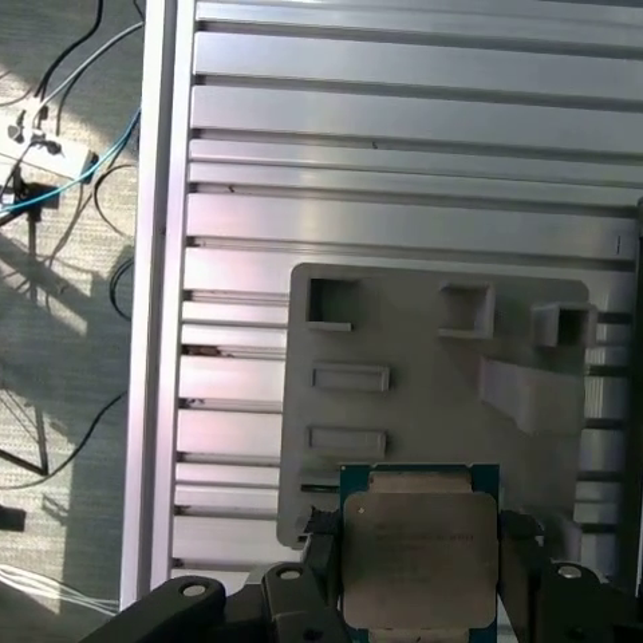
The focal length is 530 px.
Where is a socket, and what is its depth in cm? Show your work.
Pixel: (64, 157)
Endpoints: (32, 167), (44, 132)
Size in pixels = √((44 - 32)² + (167 - 132)²) = 37 px
Physical size ≈ 8.2 cm
Distance = focal length · physical size / size in pixels = 530 · 8.2 / 37 = 117.5 cm
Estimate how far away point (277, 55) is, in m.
0.388
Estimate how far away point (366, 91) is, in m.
0.392
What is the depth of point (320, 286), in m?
0.374
